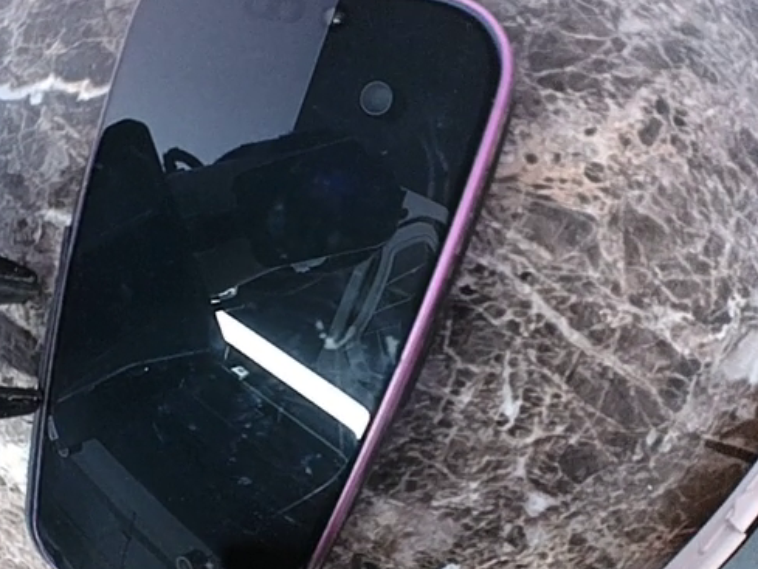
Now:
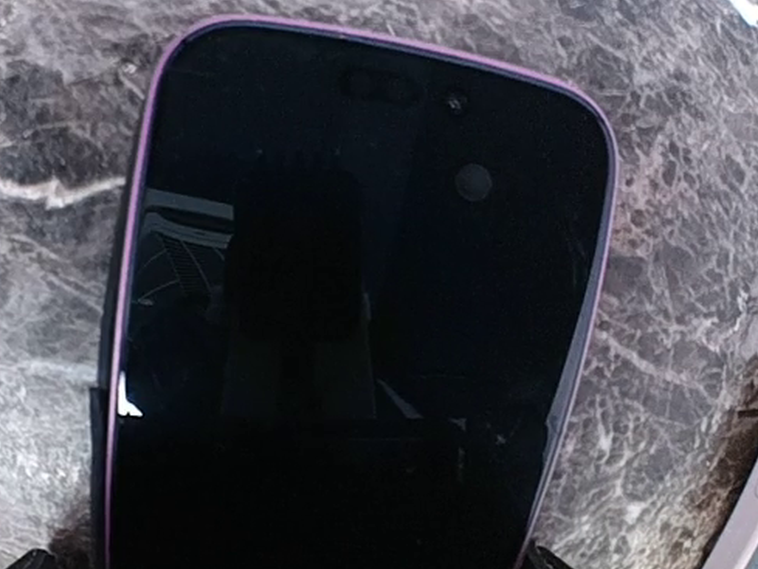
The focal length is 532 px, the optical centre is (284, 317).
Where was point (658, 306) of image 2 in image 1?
[605, 275]
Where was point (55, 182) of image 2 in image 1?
[86, 81]
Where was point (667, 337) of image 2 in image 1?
[613, 314]
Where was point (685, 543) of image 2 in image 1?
out of view
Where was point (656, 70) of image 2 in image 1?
[655, 20]
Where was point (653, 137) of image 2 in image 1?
[634, 89]
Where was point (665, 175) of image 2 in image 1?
[643, 133]
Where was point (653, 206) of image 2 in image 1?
[618, 164]
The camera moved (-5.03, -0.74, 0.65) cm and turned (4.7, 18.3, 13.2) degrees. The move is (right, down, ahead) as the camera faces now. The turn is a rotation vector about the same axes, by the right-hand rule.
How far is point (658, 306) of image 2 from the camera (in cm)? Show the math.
Same point in image 1: (605, 275)
Lens distortion: too large to triangulate
Depth by eye: about 9.0 cm
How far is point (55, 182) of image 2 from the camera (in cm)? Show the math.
Same point in image 1: (86, 81)
Lens distortion: too large to triangulate
Depth by eye: about 8.8 cm
